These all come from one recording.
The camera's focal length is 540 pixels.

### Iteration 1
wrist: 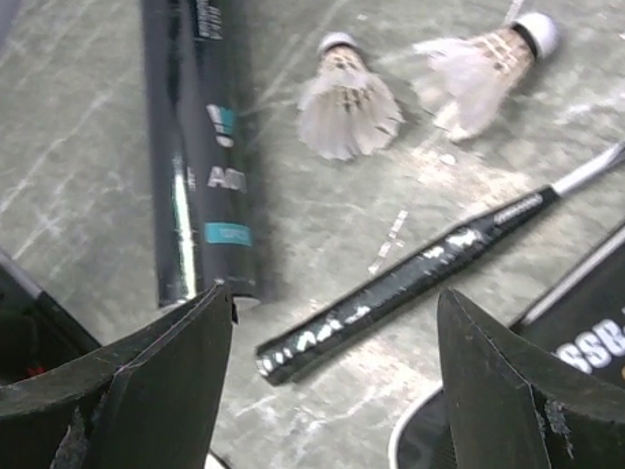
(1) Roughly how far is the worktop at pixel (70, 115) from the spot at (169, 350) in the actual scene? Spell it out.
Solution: four hundred eighty-three millimetres

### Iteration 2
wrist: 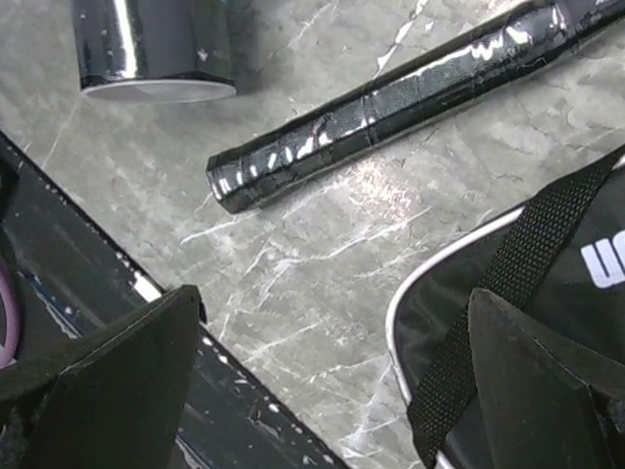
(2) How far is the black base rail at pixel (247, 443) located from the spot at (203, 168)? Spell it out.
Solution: one hundred fifty-one millimetres
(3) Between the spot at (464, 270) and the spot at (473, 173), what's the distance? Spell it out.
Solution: forty-nine millimetres

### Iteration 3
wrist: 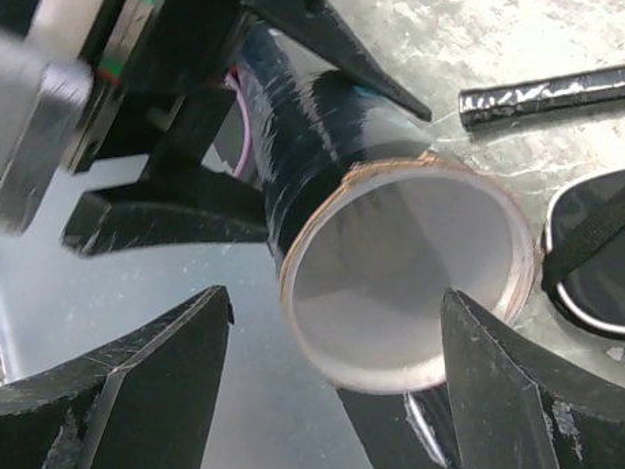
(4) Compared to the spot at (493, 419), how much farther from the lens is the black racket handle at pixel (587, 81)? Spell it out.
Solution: two hundred fifty-one millimetres

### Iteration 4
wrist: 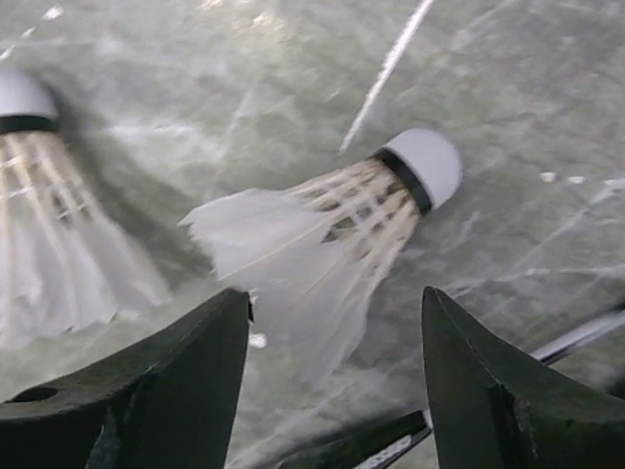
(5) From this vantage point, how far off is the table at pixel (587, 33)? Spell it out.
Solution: one hundred seventy-four millimetres
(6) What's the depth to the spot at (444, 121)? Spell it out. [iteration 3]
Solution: four hundred sixteen millimetres
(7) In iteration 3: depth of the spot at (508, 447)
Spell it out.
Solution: eighty-three millimetres
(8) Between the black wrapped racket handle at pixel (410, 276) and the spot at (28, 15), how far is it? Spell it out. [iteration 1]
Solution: five hundred sixteen millimetres
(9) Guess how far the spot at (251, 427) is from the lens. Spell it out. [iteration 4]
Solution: two hundred nine millimetres
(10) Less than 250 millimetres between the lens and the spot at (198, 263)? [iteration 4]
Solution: yes
